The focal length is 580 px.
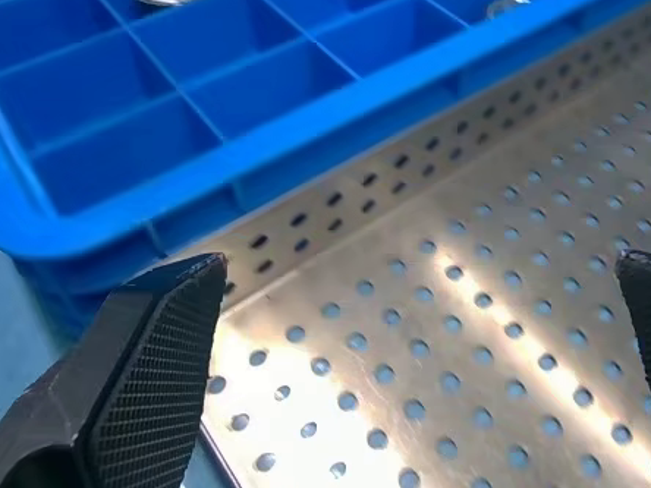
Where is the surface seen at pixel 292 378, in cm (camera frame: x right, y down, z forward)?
(-1.1, 4.7, 20.7)

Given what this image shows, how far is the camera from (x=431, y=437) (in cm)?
19.5

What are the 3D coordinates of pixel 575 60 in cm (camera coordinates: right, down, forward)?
(11.6, -8.5, 25.7)

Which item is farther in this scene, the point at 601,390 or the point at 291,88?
the point at 291,88

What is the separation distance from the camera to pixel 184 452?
3.37 inches

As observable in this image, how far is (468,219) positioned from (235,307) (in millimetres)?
103

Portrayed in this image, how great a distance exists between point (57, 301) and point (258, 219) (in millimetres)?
67

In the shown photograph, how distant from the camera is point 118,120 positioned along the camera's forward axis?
0.712ft

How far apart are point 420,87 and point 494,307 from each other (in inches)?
3.46

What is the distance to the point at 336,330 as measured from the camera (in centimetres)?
21.7

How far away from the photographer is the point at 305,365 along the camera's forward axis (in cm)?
21.0

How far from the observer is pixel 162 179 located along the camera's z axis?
17.5cm

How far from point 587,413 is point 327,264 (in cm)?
10.8

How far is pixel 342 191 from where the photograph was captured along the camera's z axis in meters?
0.21

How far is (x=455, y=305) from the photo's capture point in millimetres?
222

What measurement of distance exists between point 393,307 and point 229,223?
0.07 m

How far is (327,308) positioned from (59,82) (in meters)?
0.15

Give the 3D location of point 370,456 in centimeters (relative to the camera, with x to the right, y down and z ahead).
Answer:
(1.5, 6.9, 19.2)

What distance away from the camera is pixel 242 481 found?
182mm

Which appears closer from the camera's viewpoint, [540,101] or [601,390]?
[601,390]
